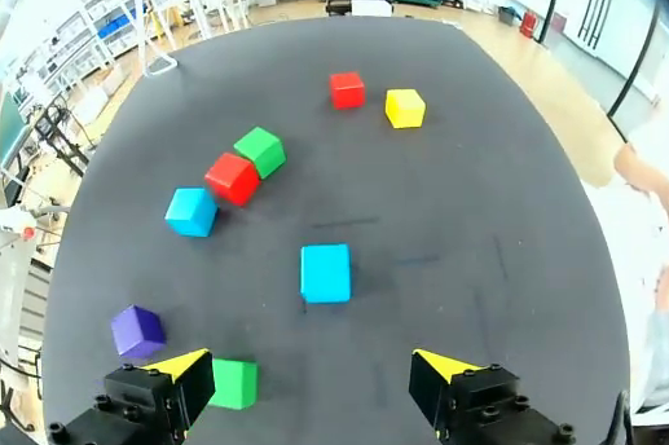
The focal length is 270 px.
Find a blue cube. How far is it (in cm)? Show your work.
Location: (326, 264)
Endpoints: (325, 245), (325, 302)
Size in the image = 302 − 245 = 57 px
Real size ≈ 3.6 cm
Depth = focal length × real size ÷ size in the image = 270 × 3.6 ÷ 57 = 17.1 cm
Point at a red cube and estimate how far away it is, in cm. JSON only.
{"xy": [233, 180], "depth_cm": 20.3}
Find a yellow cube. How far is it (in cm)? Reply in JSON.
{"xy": [404, 102], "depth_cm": 22.5}
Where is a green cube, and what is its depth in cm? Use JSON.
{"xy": [259, 145], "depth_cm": 21.5}
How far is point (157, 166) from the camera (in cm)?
26.0
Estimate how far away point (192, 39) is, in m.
1.558
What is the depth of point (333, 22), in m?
0.377
